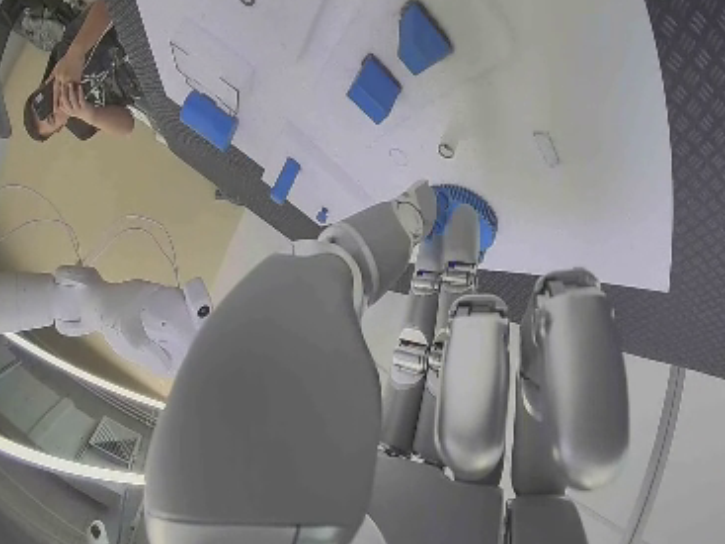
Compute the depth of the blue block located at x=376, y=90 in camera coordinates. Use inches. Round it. 5
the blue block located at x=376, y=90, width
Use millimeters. 21
